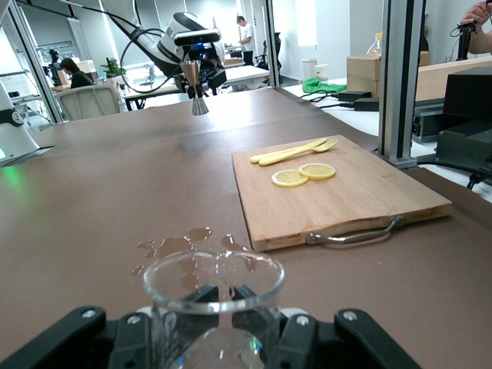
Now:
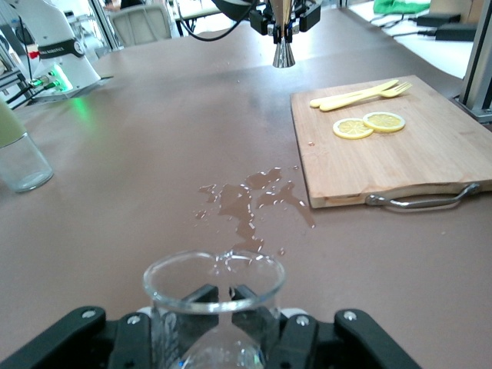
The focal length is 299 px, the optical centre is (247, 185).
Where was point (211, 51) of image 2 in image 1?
[157, 122]
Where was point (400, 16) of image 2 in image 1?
[325, 94]
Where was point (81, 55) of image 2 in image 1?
[19, 125]
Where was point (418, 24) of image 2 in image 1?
[339, 99]
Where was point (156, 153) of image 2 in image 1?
[93, 213]
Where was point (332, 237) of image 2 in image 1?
hidden
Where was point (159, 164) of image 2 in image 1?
[95, 223]
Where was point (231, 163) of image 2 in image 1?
[173, 217]
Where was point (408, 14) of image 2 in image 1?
[331, 92]
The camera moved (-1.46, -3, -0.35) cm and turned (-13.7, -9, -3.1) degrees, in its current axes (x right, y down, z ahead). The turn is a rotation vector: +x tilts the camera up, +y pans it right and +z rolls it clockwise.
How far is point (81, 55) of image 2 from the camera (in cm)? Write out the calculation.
Match in image 1: (19, 125)
Lens distortion: small
Without the rotation = (19, 125) rotated by (13.7, 9, 3.1) degrees = (77, 45)
Disparity in y = 45 − 55 = -10 px
Pixels from centre = 45 − 185 = -140 px
Depth = (focal length × move down − pixels from centre × move ahead) / disparity = (299 × (-3) − (-140) × (-0.35)) / (-10) = (-897 − 49) / (-10) = -946 / (-10) = 94.6 cm
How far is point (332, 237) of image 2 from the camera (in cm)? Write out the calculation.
Match in image 1: hidden, so can't triangulate
Depth ≈ 30.9 cm
